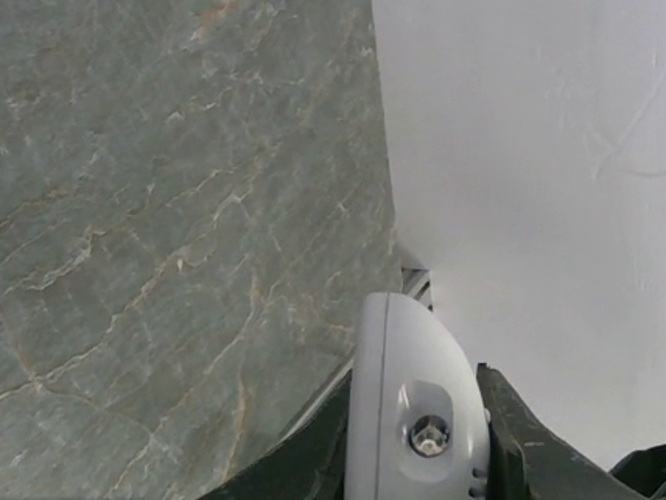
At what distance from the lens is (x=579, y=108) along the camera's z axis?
2.014ft

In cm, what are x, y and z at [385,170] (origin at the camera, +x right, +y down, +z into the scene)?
(5.1, -7.4, 63.8)

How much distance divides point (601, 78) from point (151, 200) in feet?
1.41

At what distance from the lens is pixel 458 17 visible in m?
0.63

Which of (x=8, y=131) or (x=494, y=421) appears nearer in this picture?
(x=494, y=421)

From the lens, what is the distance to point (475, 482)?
0.08m

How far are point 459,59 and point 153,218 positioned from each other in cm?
39.1

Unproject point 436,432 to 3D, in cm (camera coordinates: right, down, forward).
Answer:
(1.3, 2.3, 8.3)

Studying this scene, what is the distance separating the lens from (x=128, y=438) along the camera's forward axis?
353 mm

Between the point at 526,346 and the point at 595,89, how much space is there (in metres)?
0.29

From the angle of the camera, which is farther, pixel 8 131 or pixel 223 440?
pixel 223 440

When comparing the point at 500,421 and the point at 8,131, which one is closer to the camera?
the point at 500,421

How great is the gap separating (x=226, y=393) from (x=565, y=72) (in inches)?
16.54

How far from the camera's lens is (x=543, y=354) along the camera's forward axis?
0.72m

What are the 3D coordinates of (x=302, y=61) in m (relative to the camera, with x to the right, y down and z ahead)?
(-0.019, -0.133, 0.496)

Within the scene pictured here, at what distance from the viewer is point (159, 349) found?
14.64 inches

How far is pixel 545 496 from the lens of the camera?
7.5 cm

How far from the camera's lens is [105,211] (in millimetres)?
338

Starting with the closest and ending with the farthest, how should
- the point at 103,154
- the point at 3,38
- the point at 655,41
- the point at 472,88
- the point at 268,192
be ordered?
the point at 3,38
the point at 103,154
the point at 268,192
the point at 655,41
the point at 472,88

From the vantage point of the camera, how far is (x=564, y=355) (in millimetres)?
714

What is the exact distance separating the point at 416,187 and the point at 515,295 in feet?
0.52

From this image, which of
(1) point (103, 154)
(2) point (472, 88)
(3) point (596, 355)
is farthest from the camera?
(3) point (596, 355)

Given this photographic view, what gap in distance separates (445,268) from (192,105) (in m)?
0.41
